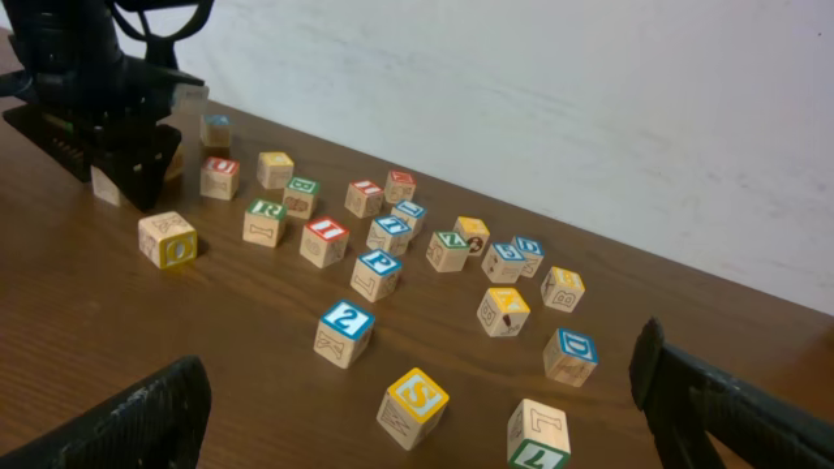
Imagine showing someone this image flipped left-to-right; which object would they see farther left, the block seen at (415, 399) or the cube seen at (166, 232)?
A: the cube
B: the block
B: the block
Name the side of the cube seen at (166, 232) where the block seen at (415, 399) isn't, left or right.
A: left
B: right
A: left
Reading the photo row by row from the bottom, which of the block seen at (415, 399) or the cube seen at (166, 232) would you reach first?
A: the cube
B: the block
B: the block
